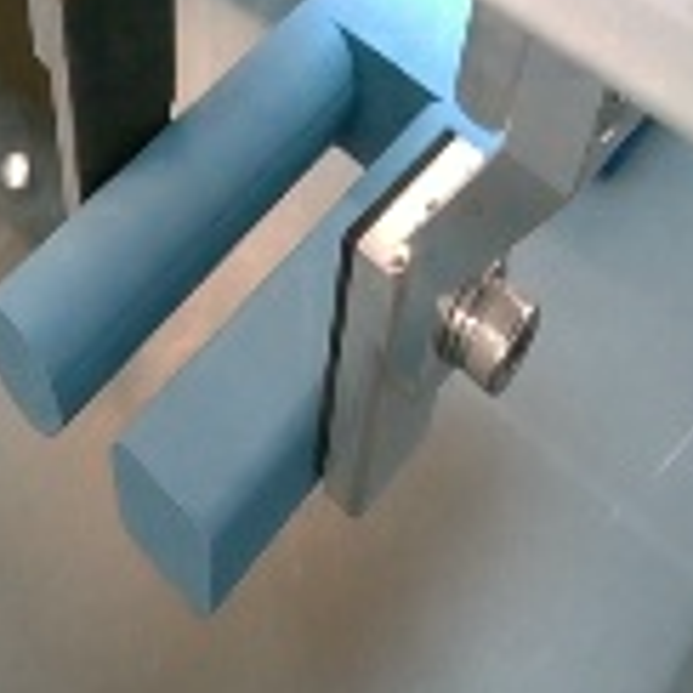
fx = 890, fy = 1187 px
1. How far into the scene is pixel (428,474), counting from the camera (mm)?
266
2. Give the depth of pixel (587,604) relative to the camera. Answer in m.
0.25
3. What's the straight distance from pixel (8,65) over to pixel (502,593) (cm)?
22
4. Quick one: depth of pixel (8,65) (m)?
0.31
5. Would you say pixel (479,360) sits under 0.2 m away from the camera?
yes
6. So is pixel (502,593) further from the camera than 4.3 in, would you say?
yes
